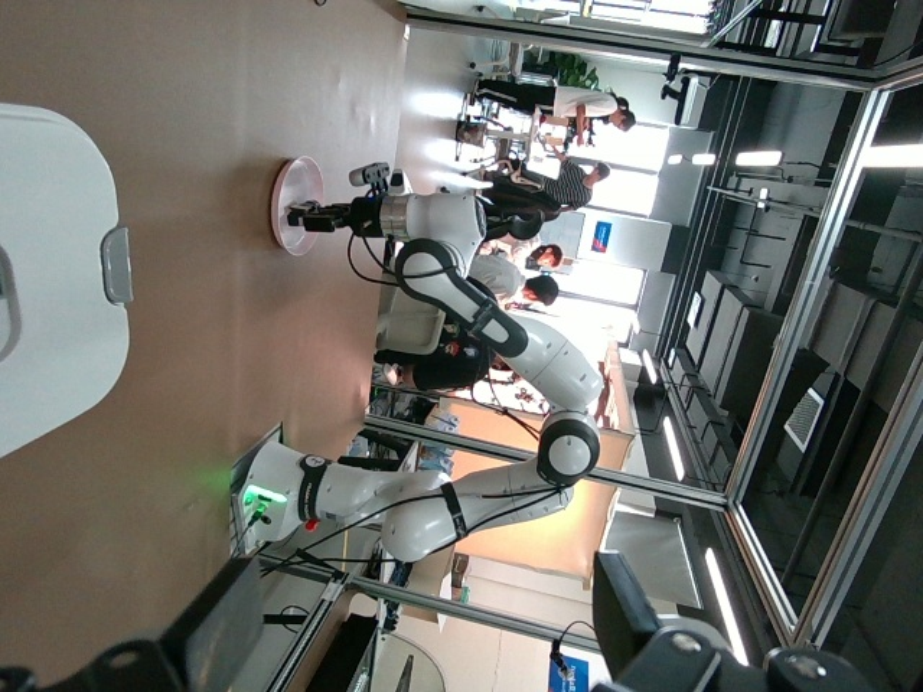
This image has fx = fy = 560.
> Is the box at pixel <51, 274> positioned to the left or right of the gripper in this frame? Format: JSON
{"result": "left"}
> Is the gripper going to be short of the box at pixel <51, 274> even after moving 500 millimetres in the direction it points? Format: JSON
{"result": false}
